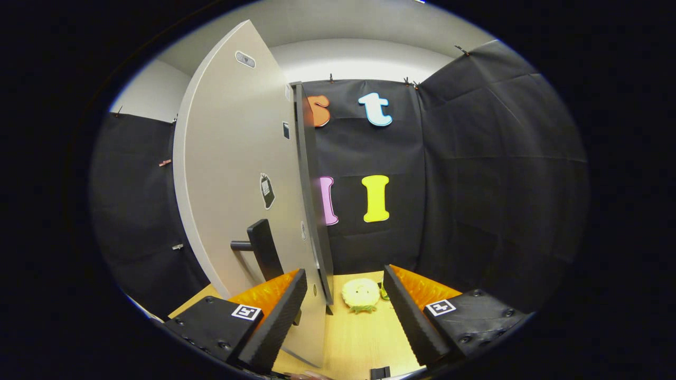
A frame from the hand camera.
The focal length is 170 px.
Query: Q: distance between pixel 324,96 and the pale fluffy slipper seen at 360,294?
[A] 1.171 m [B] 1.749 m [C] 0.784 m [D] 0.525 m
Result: A
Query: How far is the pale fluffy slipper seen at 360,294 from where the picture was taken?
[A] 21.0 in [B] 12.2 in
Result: A
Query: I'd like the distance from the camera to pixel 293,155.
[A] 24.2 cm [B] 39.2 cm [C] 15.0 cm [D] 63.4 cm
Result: B
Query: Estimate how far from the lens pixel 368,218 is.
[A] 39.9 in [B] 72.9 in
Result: A
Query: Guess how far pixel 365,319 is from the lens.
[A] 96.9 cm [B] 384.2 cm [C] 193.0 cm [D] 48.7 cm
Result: D
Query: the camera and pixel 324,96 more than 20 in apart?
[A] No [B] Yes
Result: B
